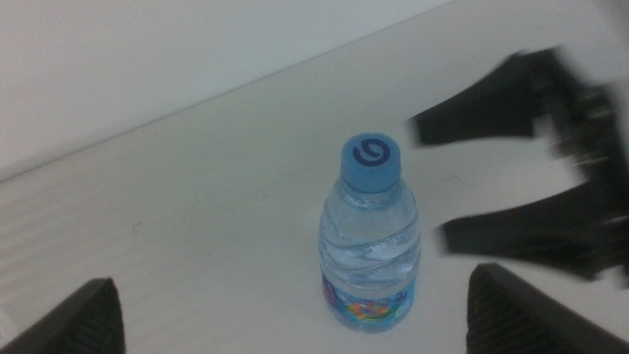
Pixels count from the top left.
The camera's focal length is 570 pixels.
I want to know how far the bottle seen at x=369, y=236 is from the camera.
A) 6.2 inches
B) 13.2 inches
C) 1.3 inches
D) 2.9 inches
B
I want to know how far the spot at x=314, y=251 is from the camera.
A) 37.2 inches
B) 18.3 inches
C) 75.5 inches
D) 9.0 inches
B
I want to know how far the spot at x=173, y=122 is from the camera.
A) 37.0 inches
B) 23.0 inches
B
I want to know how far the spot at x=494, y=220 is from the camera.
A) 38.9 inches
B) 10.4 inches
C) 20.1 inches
B
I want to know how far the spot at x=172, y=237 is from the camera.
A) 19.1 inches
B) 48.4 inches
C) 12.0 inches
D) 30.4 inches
A
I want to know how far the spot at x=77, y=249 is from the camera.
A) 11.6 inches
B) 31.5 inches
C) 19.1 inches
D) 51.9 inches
C
